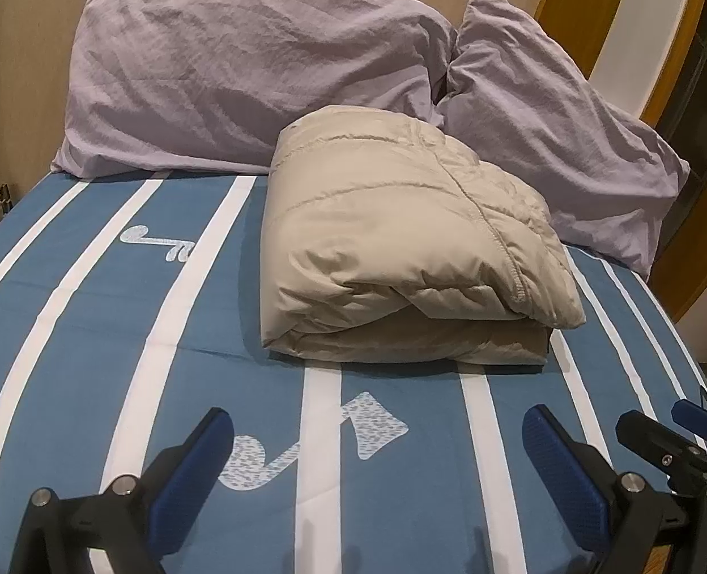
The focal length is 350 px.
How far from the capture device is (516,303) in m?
0.24

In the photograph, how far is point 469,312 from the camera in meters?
0.23

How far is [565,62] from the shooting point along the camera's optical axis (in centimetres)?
39.9

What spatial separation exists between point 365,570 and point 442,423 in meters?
0.12

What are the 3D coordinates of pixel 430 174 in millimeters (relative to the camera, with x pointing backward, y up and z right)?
(-277, 96, 63)

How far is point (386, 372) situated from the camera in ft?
0.88

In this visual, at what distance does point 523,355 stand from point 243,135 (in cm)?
42.7

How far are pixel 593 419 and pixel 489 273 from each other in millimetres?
205

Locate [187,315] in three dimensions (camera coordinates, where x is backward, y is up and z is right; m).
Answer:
(-0.266, -0.021, -0.139)

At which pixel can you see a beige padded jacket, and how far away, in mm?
[410,240], 220 mm

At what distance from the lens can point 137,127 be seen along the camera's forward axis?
382mm

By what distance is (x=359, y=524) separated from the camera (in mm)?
176

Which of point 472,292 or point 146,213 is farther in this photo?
point 146,213

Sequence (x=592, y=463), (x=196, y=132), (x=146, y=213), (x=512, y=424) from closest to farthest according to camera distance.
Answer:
1. (x=592, y=463)
2. (x=512, y=424)
3. (x=146, y=213)
4. (x=196, y=132)

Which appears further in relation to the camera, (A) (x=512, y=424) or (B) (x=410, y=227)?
(A) (x=512, y=424)

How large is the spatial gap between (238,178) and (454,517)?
46.3 centimetres

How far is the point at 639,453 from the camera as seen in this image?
0.10 metres

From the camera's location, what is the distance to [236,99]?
39.0 cm
